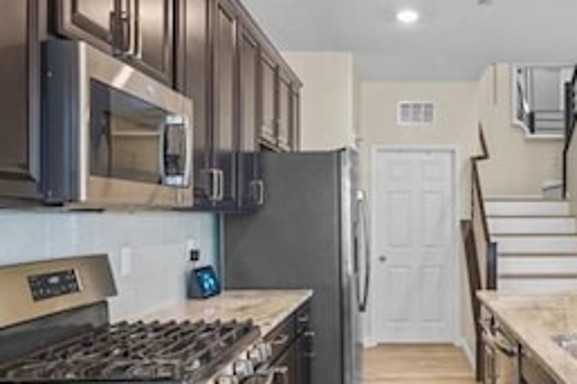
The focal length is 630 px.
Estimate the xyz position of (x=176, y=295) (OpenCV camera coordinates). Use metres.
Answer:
(-0.55, 0.55, 3.45)

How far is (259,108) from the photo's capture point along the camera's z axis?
12.8 feet

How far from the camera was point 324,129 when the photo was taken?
18.3 ft

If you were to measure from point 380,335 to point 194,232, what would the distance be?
3355mm

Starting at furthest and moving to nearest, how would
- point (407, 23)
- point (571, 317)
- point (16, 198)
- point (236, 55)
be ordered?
point (407, 23), point (236, 55), point (571, 317), point (16, 198)

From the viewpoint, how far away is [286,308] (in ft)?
10.5

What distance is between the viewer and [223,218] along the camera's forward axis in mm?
4112

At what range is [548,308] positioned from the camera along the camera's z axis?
2.87m

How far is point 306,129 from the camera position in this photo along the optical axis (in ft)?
18.3

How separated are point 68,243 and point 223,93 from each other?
44.3 inches

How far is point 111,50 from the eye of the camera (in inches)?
74.4

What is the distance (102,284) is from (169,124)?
0.71 metres

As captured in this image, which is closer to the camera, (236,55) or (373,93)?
(236,55)

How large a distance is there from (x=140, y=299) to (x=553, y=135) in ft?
21.4

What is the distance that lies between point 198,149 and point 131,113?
0.91 m

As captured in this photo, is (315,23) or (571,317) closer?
(571,317)

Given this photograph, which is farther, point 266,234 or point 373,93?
point 373,93

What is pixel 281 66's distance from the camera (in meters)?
4.56

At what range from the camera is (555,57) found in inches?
212

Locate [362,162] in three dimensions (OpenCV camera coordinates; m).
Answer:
(0.82, -0.30, 6.61)

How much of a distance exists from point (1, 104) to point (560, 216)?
20.2ft

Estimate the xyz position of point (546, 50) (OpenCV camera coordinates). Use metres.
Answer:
(2.23, -1.22, 5.17)

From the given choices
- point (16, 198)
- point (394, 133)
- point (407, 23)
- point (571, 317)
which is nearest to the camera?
point (16, 198)
